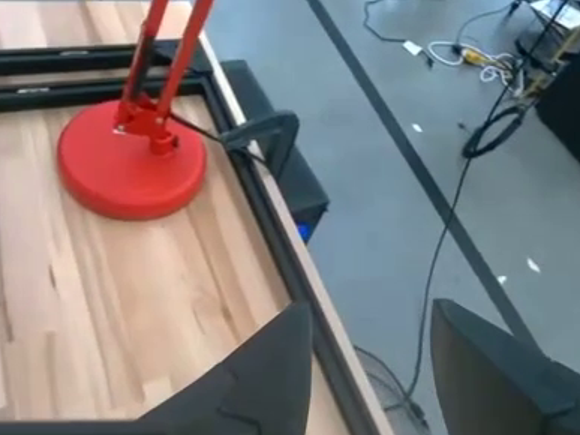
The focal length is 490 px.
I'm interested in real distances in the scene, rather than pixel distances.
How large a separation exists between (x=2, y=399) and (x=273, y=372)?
407 mm

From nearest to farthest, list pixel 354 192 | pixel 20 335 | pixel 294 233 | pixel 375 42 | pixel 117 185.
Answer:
pixel 20 335
pixel 117 185
pixel 294 233
pixel 354 192
pixel 375 42

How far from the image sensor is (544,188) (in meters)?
2.002

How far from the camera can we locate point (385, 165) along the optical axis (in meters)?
1.841

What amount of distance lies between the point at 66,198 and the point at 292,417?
1.586 feet

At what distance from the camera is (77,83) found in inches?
22.19

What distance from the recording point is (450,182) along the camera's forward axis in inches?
73.94

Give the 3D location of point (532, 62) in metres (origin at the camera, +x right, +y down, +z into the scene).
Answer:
(1.237, -0.790, 2.401)

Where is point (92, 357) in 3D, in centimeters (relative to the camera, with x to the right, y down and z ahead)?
(-16.6, 11.9, 42.1)

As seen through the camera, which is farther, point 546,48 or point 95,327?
point 546,48

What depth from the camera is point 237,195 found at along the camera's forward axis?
551mm

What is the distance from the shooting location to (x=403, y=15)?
2.474 meters

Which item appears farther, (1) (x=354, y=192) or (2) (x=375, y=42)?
(2) (x=375, y=42)

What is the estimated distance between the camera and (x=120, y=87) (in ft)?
1.885

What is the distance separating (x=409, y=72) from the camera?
7.260ft

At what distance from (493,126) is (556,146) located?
0.447 m

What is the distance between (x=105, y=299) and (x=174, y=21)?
41.7cm

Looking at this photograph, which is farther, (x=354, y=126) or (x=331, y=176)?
(x=354, y=126)

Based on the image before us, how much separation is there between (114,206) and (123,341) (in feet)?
0.435

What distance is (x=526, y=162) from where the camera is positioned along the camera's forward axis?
6.759 ft

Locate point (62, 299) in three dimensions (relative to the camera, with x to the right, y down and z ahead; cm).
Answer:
(-20.0, 7.3, 44.4)

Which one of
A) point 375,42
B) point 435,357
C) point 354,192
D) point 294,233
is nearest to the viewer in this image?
point 435,357

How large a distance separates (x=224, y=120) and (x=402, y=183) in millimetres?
1317
